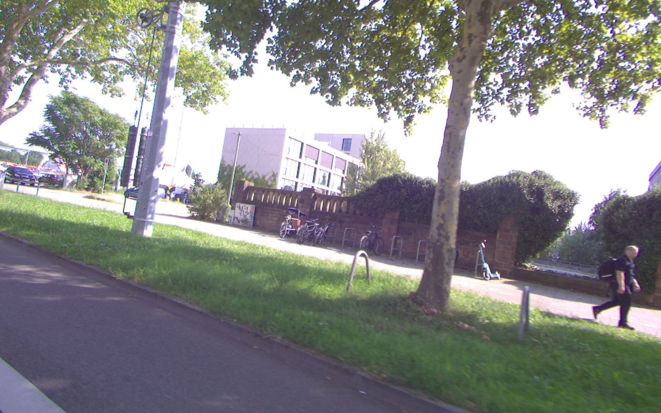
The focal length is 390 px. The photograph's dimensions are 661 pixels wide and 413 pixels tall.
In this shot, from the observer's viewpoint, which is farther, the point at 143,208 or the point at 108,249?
the point at 143,208

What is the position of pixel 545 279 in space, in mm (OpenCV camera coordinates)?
(7388, 2411, 12919)

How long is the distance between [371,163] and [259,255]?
76.4 feet

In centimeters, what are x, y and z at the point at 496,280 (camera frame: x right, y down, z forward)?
(534, 230, 1221)

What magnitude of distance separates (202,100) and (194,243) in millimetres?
15029

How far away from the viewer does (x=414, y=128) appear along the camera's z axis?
427 inches

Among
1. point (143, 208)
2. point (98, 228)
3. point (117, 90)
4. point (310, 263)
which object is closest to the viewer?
point (310, 263)

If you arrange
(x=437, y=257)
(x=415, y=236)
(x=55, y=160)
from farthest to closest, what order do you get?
(x=55, y=160), (x=415, y=236), (x=437, y=257)

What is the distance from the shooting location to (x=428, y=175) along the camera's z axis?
16.5 metres

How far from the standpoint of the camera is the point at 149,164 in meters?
10.8

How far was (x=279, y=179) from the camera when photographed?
207 ft

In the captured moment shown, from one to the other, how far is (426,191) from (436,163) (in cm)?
964

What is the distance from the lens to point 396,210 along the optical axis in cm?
1629

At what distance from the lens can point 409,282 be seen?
8067 mm

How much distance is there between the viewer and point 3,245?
7396 millimetres

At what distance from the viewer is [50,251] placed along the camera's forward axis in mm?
6898

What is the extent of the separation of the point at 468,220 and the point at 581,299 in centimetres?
499

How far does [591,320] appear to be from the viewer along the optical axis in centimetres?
750

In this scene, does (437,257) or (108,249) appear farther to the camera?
(108,249)

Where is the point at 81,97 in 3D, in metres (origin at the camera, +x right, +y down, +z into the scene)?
(-23.87, -10.05, 38.77)

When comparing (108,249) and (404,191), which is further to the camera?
(404,191)

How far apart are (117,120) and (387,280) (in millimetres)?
39880

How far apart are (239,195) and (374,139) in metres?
13.8
